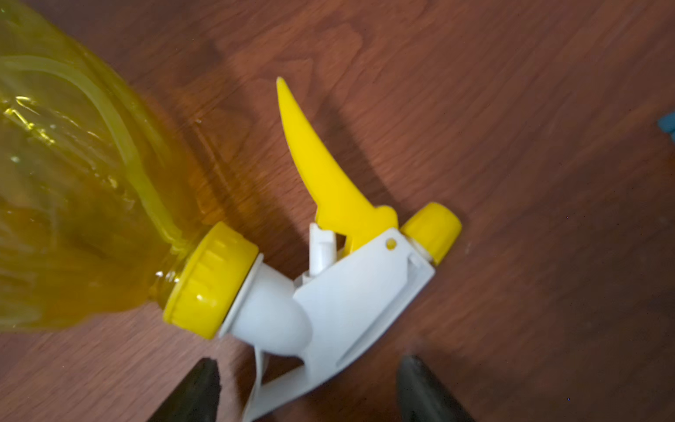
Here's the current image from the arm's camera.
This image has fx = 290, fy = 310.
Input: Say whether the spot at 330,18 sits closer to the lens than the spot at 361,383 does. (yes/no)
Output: No
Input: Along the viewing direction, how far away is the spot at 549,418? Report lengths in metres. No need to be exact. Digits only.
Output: 0.10
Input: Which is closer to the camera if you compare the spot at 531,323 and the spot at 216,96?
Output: spot at 531,323
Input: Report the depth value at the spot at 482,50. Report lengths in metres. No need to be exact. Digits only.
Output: 0.12
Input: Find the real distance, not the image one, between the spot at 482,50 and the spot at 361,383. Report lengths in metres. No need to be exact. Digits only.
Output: 0.13
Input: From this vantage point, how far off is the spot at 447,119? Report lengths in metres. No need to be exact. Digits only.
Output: 0.12
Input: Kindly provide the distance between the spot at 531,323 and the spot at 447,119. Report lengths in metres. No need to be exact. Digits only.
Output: 0.07
